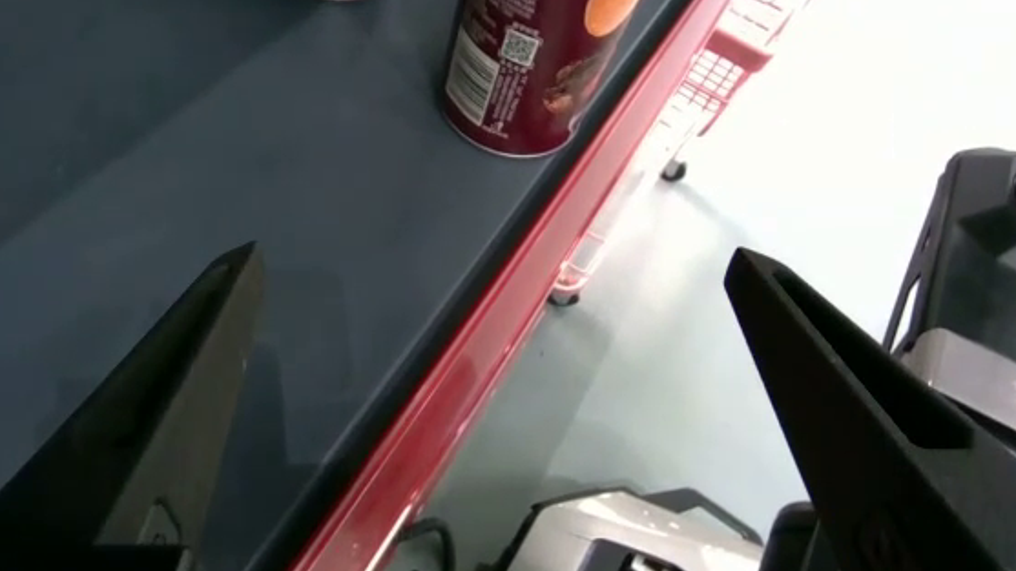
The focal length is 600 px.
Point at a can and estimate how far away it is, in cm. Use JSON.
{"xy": [548, 8], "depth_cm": 19.9}
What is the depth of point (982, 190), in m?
0.455
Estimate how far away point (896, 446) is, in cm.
7.9
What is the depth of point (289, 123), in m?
0.252
